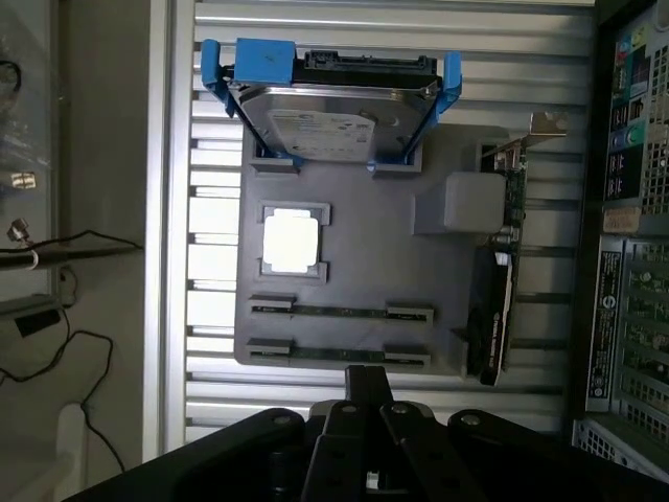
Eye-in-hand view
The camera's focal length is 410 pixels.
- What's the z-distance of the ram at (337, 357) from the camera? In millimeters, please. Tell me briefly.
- The ram at (337, 357) sits 337 millimeters from the camera.
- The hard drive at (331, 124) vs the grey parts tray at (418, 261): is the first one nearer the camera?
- yes
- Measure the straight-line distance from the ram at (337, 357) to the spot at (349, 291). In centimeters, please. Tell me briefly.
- The distance separating the ram at (337, 357) and the spot at (349, 291) is roughly 5.5 centimeters.
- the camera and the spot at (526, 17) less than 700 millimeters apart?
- yes
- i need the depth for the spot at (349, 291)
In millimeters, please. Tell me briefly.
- Looking through the camera, the spot at (349, 291) is about 338 millimeters away.
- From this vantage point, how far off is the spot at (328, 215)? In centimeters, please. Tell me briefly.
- Seen from the camera, the spot at (328, 215) lies at a depth of 32.7 centimeters.
